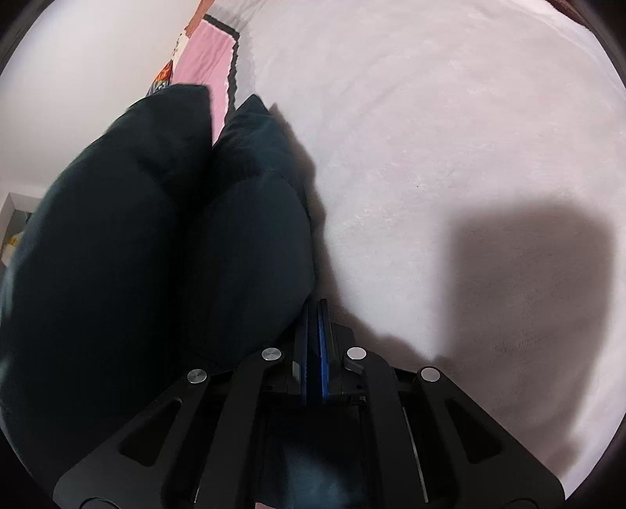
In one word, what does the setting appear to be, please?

Bedroom

quick q: the spot at (220, 421) farther from cam than the spot at (417, 294)? Return a boolean.

false

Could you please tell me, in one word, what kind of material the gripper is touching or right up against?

Fabric

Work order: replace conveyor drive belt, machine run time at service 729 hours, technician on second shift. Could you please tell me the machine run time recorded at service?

729 hours

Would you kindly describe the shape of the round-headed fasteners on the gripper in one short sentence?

They are small, flat circles.

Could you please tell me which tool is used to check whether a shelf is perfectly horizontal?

A spirit level

Quick one: depth of the white blanket at pixel (430, 118)? A rough figure will do. Tell me briefly.

Estimated at 10 centimeters.

